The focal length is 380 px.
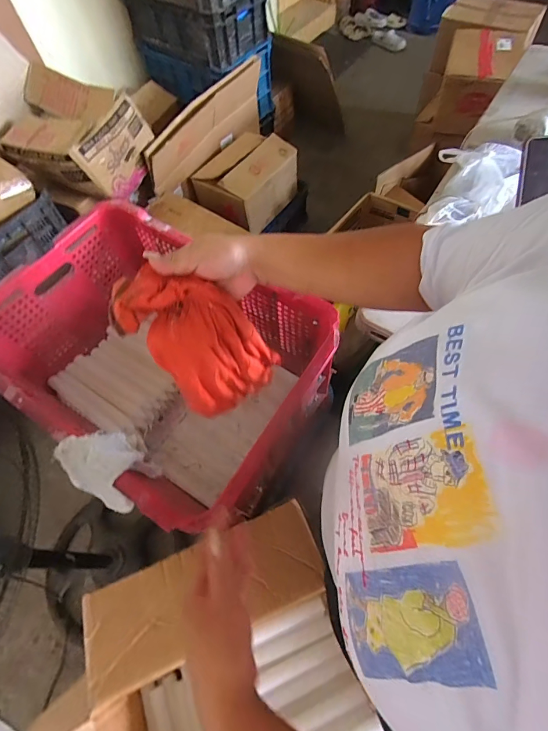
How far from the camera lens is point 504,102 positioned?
2.941 feet

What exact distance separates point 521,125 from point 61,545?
172.6 cm

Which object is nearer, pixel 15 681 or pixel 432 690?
pixel 432 690

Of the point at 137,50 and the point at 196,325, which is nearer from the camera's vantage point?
the point at 196,325

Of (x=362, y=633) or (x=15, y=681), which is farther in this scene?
(x=15, y=681)

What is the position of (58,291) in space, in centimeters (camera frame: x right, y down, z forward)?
(-39.7, -14.3, 71.3)

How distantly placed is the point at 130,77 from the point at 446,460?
2288 mm

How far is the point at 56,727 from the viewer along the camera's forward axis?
87.3 centimetres

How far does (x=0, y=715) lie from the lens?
1171 millimetres

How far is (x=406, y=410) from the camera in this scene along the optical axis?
0.24 meters

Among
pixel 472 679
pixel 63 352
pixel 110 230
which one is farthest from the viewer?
pixel 63 352

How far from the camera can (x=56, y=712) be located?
3.077 ft

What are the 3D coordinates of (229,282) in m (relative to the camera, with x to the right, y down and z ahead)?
(-0.046, -0.091, 0.404)

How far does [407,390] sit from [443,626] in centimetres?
12.6

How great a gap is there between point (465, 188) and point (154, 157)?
105.3 centimetres

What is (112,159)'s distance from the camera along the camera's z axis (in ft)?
3.90

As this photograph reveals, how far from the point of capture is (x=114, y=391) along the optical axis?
79.8 cm

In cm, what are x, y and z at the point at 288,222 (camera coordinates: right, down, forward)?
(7.0, -65.3, 165.5)

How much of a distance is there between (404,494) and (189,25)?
1863 millimetres

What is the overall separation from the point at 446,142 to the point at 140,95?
4.654 ft

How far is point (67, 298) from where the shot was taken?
2.414ft

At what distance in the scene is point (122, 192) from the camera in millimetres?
1261

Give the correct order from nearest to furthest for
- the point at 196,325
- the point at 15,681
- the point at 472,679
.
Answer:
1. the point at 472,679
2. the point at 196,325
3. the point at 15,681
